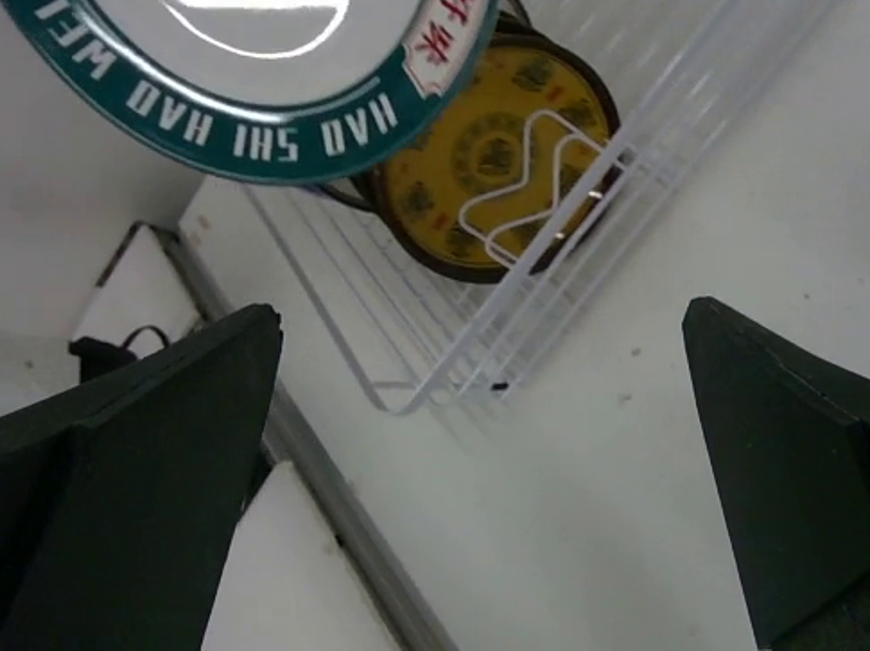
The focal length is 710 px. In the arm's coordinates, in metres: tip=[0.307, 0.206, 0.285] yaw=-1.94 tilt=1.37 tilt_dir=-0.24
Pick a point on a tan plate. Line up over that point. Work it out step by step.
Tan plate: at (469, 156)
Spot straight below the gripper: (794, 459)
Error right in the picture ~ -0.130 m
Error up in the picture ~ 0.170 m
Picture right, in the arm's axes = (cos(yaw), sin(yaw)) = (cos(-1.94), sin(-1.94)) = (-0.361, -0.933)
Picture up, in the arm's axes = (-sin(yaw), cos(yaw)) = (0.933, -0.361)
Move = error right * picture right + error up * picture up = -0.130 * (-0.361, -0.933) + 0.170 * (0.933, -0.361) = (0.206, 0.060) m
Target = tip + move = (0.307, 0.206) + (0.206, 0.060) = (0.513, 0.266) m
Distance to move = sqrt(0.206**2 + 0.060**2) = 0.215 m
Lined up already (within 0.02 m)? 0.215 >= 0.02, so no
